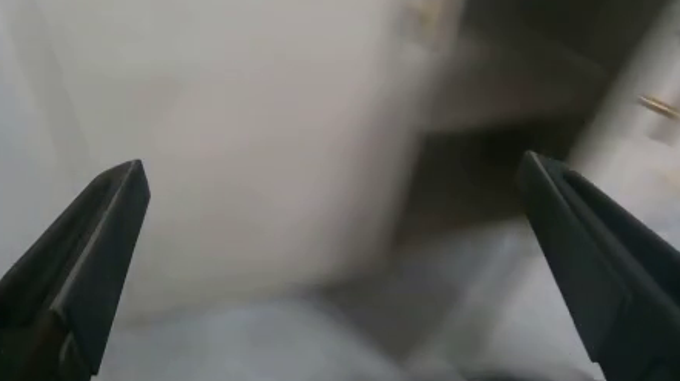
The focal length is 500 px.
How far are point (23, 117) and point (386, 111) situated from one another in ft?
1.209

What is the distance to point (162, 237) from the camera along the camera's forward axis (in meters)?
0.607

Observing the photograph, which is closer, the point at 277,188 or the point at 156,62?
the point at 156,62

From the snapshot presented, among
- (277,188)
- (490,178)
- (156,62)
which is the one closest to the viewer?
(156,62)

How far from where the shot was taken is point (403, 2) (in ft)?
1.564

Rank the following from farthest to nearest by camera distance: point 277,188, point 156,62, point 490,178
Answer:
point 490,178 → point 277,188 → point 156,62

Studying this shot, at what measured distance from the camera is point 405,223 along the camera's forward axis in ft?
2.593

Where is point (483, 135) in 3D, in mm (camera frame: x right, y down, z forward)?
(191, -73, 690)

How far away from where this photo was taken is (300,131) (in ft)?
1.824

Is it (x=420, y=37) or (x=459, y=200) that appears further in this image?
(x=459, y=200)

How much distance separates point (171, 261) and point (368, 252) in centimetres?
31.1

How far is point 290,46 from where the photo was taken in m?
0.469

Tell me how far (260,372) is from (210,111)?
0.497m

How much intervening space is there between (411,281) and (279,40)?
0.636 metres

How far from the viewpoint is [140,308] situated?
70.6 centimetres

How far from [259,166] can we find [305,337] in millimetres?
408

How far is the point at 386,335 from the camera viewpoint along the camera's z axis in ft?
2.938

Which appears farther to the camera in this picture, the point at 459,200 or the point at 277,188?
the point at 459,200

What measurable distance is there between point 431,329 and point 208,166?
1.820 ft

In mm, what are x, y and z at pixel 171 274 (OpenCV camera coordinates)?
(-231, 115, 672)

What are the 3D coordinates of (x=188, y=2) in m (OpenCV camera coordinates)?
(-0.124, -0.154, 0.401)

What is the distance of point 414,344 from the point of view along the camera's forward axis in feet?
2.919

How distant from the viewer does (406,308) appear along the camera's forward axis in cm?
93.8
